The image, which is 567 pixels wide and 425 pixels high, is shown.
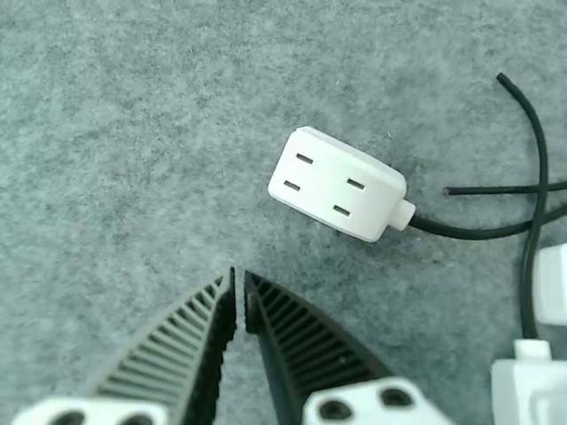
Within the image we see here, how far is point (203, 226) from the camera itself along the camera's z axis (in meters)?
0.171

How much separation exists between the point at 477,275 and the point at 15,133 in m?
0.215

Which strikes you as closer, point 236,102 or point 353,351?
point 353,351

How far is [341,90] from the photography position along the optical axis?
0.197 m

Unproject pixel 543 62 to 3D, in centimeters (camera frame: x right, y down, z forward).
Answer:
(13.4, -7.7, 20.5)

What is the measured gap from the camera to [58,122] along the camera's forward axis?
0.615 ft

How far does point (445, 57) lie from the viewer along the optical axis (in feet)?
0.673

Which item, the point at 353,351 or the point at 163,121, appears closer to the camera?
the point at 353,351

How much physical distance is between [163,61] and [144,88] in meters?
0.018

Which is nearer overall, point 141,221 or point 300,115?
point 141,221

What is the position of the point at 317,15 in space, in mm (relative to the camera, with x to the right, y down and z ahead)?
(19, -104, 212)

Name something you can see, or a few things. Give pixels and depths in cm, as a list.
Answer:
- white socket [337,184]: 15.4 cm

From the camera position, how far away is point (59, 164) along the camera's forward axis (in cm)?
18.0

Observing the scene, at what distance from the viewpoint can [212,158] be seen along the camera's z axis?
0.183 meters

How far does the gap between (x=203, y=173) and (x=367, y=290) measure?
8.8cm

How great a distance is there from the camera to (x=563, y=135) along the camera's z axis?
19.1 centimetres

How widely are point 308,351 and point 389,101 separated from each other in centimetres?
14.6

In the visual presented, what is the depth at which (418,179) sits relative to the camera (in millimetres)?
181
